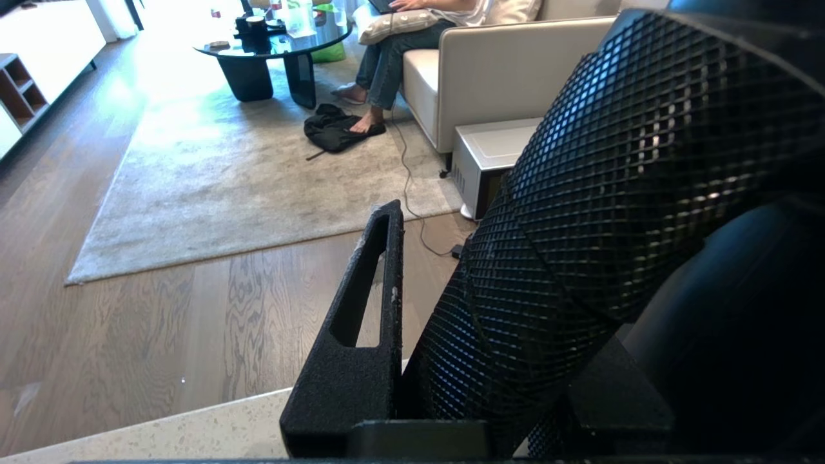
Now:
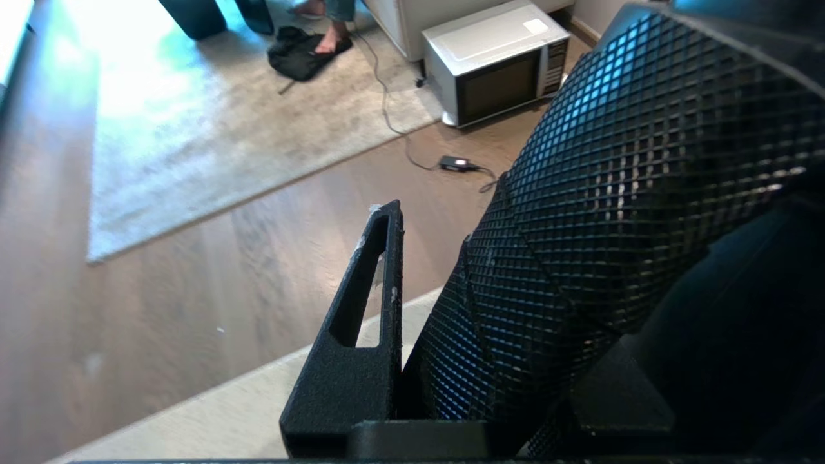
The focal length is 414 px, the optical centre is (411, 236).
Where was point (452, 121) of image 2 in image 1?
[470, 214]
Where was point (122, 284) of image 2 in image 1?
[93, 311]
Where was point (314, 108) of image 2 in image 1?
[337, 178]
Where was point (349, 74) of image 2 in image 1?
[376, 154]
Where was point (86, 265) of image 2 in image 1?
[62, 284]
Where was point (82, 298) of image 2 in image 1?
[44, 318]
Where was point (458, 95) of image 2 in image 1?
[481, 189]
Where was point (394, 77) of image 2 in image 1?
[420, 165]
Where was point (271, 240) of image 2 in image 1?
[263, 295]
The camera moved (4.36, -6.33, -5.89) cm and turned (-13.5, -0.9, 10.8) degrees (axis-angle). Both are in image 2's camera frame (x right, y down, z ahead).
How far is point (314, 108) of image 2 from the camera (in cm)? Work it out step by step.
Match in image 1: (337, 178)
Lens distortion: small
With the camera's turn undone = (337, 178) rotated by (13.5, 0.9, -10.8) degrees = (320, 90)
Disparity in y = 90 - 108 = -18 px
Pixels from centre = 90 - 236 = -146 px
Depth = (focal length × move down - pixels from centre × move ahead) / disparity = (414 × (-6.33) - (-146) × (-5.89)) / (-18) = (-2620.62 - 859.94) / (-18) = -3480.56 / (-18) = 193.4 cm
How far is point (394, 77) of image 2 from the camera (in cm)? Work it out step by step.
Match in image 1: (420, 165)
Lens distortion: small
With the camera's turn undone = (420, 165) rotated by (13.5, 0.9, -10.8) degrees = (403, 58)
Disparity in y = 58 - 77 = -19 px
Pixels from centre = 58 - 236 = -178 px
Depth = (focal length × move down - pixels from centre × move ahead) / disparity = (414 × (-6.33) - (-178) × (-5.89)) / (-19) = (-2620.62 - 1048.42) / (-19) = -3669.04 / (-19) = 193.1 cm
